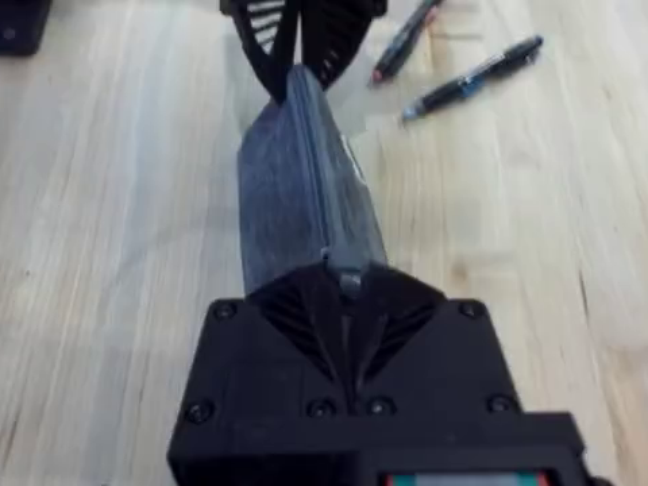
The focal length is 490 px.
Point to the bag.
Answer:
(305, 189)

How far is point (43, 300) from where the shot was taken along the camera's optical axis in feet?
0.957

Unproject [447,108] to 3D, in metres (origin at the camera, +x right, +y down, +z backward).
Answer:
(0.093, -0.101, -0.367)

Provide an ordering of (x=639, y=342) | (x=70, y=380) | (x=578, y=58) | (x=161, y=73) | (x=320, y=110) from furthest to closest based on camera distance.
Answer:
(x=578, y=58), (x=161, y=73), (x=639, y=342), (x=70, y=380), (x=320, y=110)

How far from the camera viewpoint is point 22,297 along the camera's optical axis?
291 mm

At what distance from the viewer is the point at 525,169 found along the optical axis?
1.159ft

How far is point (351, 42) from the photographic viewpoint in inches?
10.51

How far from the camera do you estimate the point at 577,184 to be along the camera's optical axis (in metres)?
0.352

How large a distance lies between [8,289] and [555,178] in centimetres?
36.3

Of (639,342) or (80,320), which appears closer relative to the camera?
(80,320)

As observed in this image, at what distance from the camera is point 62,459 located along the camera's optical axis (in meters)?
0.263

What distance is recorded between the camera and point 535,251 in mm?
329

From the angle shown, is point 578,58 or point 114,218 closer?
point 114,218

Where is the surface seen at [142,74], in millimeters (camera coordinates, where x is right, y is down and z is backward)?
(-129, -120, -355)

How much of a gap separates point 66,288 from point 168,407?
0.093 m

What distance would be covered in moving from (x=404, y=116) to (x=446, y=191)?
6.5 cm

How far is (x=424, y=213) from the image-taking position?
33.3 cm
